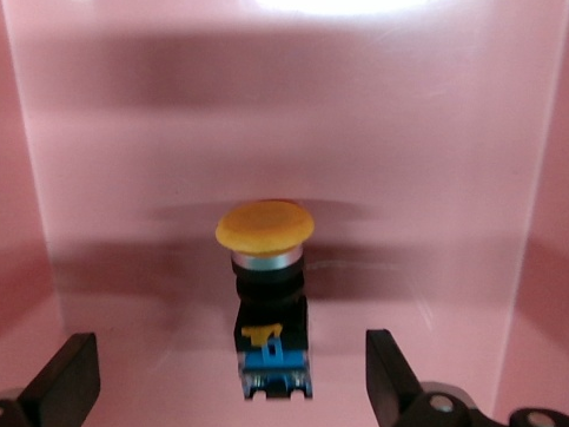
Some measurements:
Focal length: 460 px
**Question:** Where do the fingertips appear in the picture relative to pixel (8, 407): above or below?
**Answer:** In the picture, the fingertips are above pixel (8, 407).

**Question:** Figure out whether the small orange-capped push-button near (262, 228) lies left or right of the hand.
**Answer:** Looks like right.

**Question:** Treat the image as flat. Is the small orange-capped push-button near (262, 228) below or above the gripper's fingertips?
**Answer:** In the image, the small orange-capped push-button near (262, 228) is above the gripper's fingertips.

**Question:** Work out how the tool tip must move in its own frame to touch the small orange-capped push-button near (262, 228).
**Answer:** Go 0.4in to the right, 1.4in up and 1.0in forward.

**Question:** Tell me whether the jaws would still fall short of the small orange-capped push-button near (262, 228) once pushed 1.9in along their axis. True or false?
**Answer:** false

